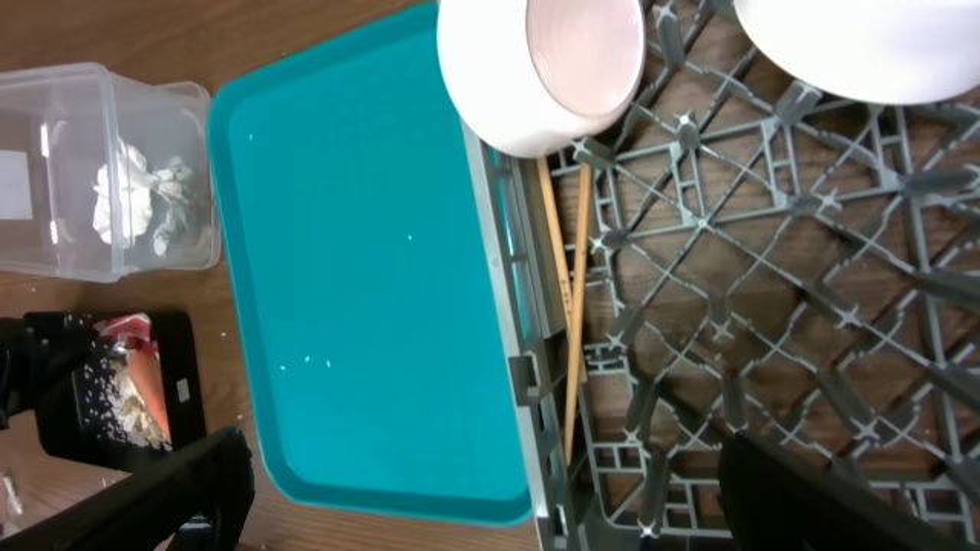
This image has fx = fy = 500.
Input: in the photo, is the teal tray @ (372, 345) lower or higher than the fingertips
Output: higher
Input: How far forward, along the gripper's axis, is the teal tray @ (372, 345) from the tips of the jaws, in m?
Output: about 0.303 metres
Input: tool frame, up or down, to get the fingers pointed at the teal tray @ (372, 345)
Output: down
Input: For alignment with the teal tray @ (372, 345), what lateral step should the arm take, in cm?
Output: left 10.2 centimetres
